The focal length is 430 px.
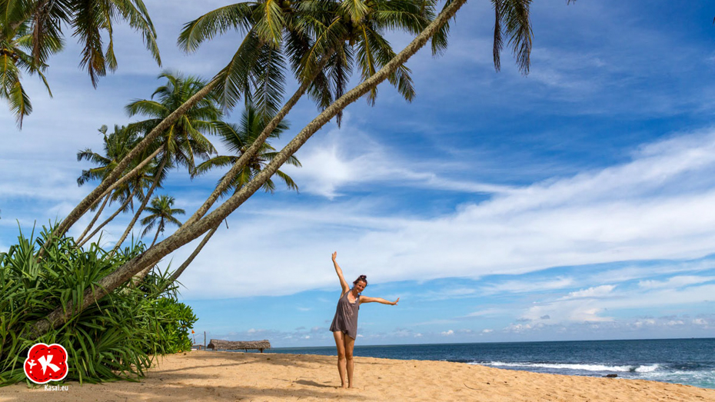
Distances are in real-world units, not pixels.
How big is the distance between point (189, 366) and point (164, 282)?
1891 millimetres

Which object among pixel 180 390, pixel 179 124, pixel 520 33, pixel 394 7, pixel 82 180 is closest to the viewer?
pixel 180 390

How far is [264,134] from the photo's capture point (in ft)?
29.3

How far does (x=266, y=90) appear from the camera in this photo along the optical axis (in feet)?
39.1

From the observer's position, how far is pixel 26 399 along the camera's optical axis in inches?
203

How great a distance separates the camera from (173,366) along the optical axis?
9.02m

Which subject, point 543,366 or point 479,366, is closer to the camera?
point 479,366

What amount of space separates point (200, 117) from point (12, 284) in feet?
40.6

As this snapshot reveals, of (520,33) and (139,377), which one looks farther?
(520,33)

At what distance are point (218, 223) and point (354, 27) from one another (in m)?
7.33

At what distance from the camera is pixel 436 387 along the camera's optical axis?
725cm

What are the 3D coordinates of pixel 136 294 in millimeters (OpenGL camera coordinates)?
(-3881, -1647, -7516)

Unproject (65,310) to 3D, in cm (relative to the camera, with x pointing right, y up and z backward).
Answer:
(-420, -158, -616)

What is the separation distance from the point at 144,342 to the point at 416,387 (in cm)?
461

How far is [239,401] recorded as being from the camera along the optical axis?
5832mm

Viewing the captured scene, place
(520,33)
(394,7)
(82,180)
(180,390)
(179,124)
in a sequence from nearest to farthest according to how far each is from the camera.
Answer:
(180,390) < (520,33) < (394,7) < (179,124) < (82,180)

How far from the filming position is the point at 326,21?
11.8m

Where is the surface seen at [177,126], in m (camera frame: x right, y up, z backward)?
(-7.15, 2.96, -16.98)

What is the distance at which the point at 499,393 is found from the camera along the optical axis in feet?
23.0

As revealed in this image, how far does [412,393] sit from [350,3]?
329 inches

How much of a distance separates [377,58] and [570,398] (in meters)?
9.54

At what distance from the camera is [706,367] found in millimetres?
27406

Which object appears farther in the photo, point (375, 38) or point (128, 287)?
point (375, 38)
